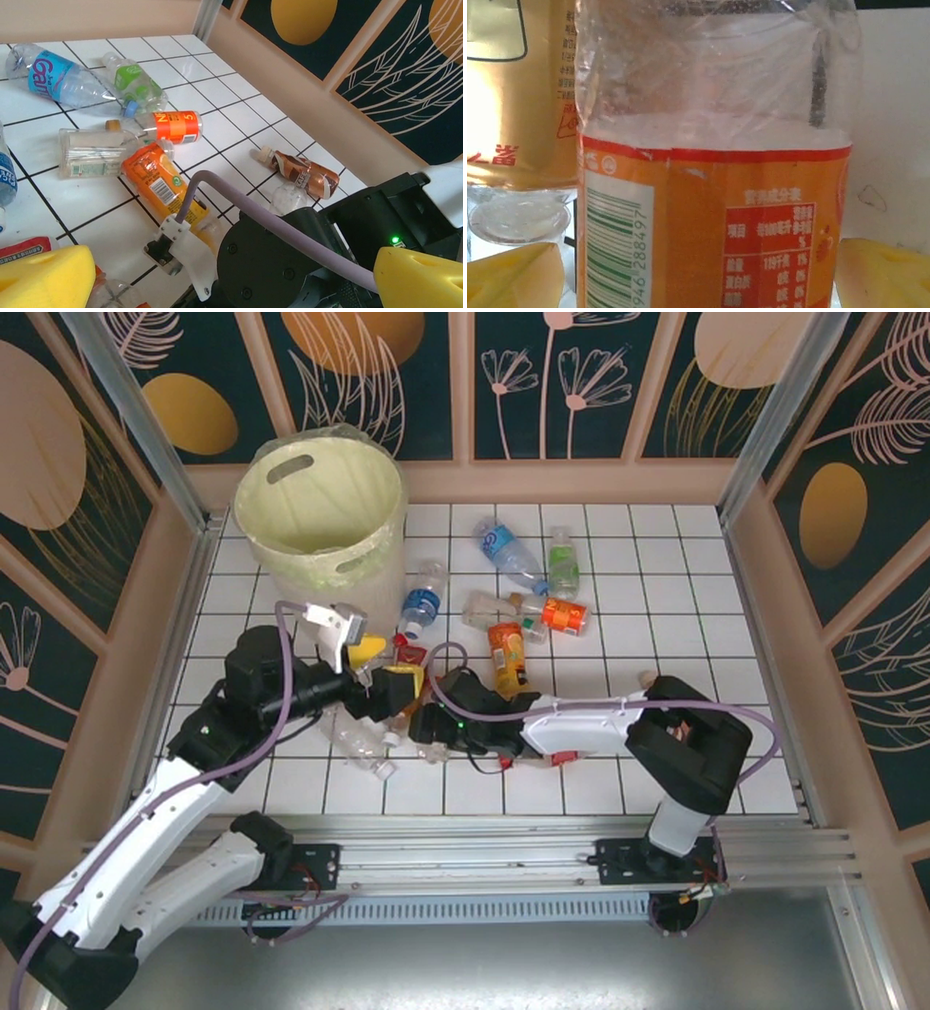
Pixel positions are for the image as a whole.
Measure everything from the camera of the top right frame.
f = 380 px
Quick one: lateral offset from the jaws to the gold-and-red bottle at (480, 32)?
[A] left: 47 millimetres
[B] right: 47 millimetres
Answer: A
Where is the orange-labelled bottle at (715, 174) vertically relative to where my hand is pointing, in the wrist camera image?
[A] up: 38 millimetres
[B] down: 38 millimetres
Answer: A
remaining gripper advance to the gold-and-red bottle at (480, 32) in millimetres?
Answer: 12 millimetres
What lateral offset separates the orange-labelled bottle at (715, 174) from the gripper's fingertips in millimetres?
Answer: right: 2 millimetres
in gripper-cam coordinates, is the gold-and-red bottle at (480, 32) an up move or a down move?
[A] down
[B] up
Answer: B
